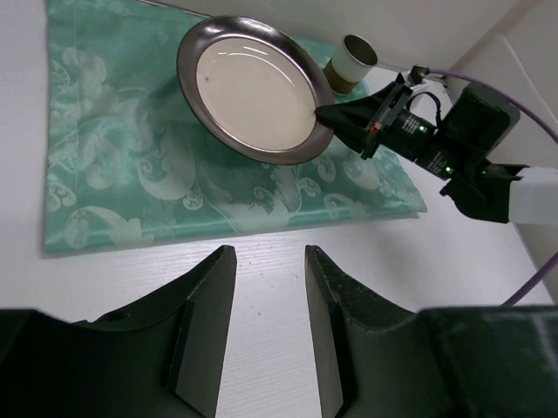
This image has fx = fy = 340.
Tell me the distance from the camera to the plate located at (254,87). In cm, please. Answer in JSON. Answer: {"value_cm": 46.0}
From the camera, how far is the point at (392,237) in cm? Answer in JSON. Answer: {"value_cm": 55.5}
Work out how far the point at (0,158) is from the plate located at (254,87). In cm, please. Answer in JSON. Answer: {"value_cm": 29.9}
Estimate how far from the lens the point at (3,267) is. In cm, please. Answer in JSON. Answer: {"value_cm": 31.1}
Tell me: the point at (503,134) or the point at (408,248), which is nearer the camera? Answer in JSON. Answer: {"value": "point at (503,134)"}
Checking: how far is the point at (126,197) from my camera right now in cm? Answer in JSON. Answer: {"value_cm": 38.4}
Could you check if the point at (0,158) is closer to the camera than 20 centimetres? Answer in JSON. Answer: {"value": false}
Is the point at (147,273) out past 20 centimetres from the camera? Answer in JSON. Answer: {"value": true}
